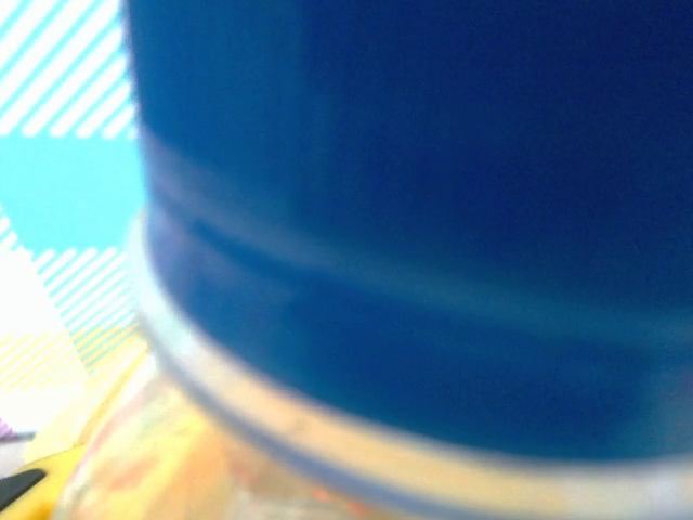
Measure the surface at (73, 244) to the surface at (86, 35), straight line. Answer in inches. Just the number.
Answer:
5.5
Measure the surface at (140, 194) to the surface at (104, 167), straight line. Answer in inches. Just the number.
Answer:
1.0
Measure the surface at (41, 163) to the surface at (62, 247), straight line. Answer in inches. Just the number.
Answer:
2.6
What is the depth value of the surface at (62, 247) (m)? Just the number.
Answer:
0.278
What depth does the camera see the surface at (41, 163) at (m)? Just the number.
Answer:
0.234
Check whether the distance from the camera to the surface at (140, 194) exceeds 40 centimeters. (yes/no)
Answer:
No
